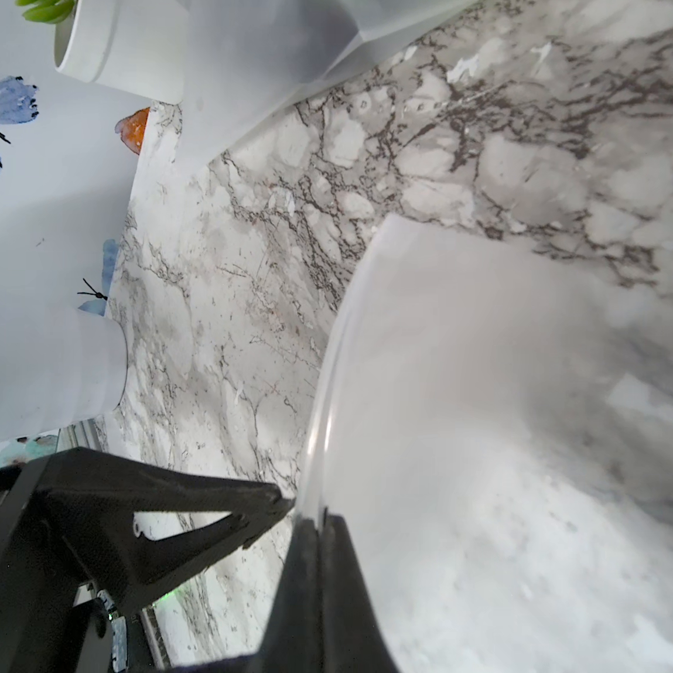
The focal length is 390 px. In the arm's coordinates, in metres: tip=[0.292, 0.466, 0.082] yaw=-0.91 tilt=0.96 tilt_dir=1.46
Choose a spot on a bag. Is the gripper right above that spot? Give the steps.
Bag: pixel (504, 426)
Where the gripper would land: (449, 490)
Offset right in the image ~ 0.021 m
Offset up in the image ~ 0.023 m
Image right, in the arm's axes = (cos(yaw), sin(yaw)) = (cos(-0.91), sin(-0.91)) = (0.614, -0.790)
Image up, in the arm's axes = (-sin(yaw), cos(yaw)) = (0.790, 0.614)
Move = offset right * image right + offset up * image up = 0.021 * (0.614, -0.790) + 0.023 * (0.790, 0.614) = (0.031, -0.002) m
Goal = tip + move = (0.292, 0.466) + (0.031, -0.002) = (0.323, 0.464) m
Distance to move = sqrt(0.031**2 + (-0.002)**2) = 0.031 m
Lined up (within 0.02 m)? 0.031 >= 0.02, so no
